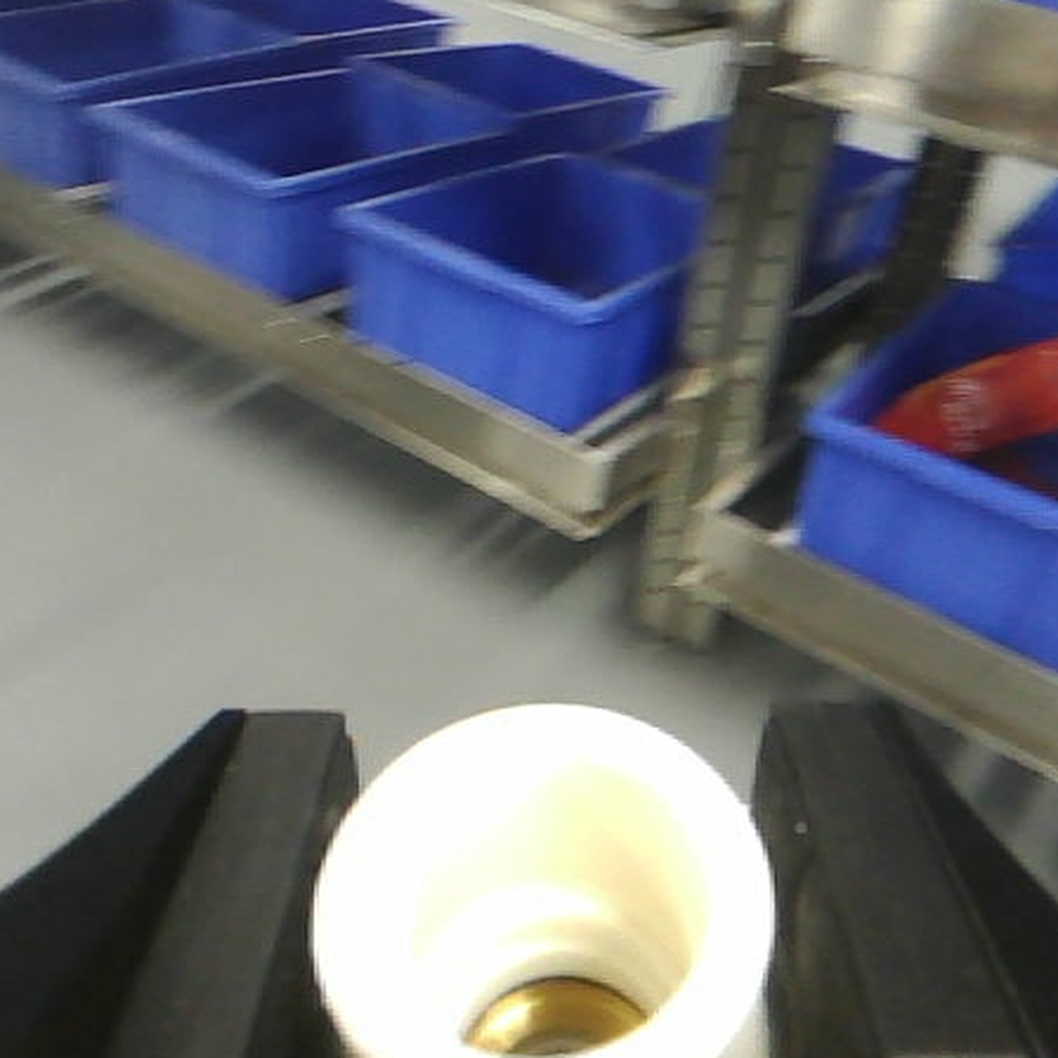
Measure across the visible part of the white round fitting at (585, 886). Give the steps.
Real size ≈ 4.0 cm
Endpoints: (317, 886), (771, 886)
Apparent size = 771 − 317 = 454 px
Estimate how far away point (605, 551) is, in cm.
163.8
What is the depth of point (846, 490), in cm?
111.7
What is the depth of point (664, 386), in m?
1.352
